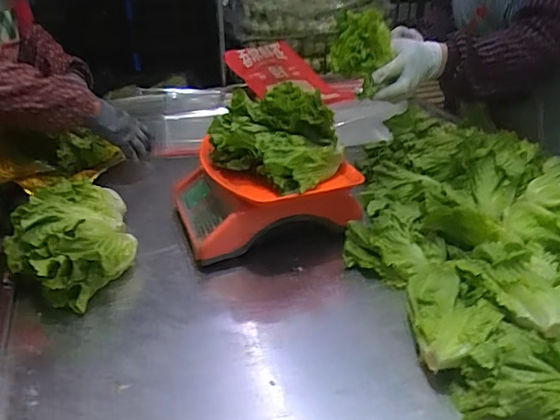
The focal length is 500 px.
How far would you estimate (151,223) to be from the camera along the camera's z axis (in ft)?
3.211

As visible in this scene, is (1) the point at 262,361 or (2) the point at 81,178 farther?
(2) the point at 81,178

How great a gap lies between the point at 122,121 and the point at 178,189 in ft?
0.626

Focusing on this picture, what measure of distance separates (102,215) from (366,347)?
0.487 meters

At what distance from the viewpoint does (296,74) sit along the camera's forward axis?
5.245 feet

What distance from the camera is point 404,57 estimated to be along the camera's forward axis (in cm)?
77.2

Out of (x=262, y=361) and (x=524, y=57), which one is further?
(x=524, y=57)

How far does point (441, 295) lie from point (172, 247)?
1.538ft

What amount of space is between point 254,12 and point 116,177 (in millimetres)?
1035

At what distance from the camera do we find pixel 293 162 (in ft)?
2.662

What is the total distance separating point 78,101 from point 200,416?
2.178ft

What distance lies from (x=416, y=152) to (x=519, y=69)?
9.89 inches

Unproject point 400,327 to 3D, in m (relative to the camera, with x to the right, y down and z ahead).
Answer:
(0.166, 0.162, 0.684)

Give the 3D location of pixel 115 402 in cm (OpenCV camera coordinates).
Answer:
(-19.4, 22.7, 58.2)

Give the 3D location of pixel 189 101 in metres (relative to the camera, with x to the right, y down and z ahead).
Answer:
(-0.279, -0.332, 1.520)

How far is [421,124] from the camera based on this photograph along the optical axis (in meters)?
1.106

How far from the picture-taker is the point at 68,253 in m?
0.690

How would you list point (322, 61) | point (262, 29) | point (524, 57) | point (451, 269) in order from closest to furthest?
point (451, 269), point (524, 57), point (262, 29), point (322, 61)

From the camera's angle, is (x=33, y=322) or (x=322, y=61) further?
(x=322, y=61)

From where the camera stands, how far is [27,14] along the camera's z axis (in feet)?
3.903

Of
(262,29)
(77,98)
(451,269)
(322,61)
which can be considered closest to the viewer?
(451,269)

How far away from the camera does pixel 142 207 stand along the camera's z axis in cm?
102.1

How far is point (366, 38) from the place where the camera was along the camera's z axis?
0.702 metres
